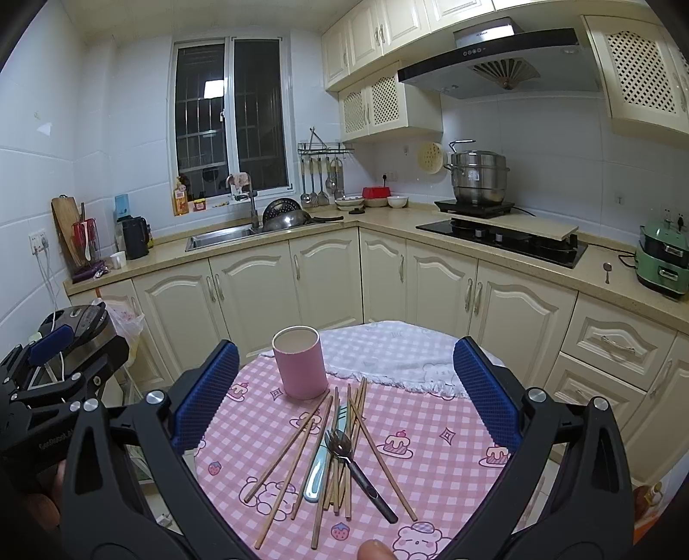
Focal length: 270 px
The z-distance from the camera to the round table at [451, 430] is 13 inches.
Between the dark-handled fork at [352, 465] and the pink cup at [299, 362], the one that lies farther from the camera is the pink cup.
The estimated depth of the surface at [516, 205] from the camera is 47 inches.
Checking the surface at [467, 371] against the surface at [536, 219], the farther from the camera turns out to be the surface at [536, 219].
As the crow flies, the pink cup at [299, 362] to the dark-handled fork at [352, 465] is 7 inches.
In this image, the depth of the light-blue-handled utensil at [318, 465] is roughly 11 inches.
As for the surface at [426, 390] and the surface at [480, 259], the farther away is the surface at [480, 259].
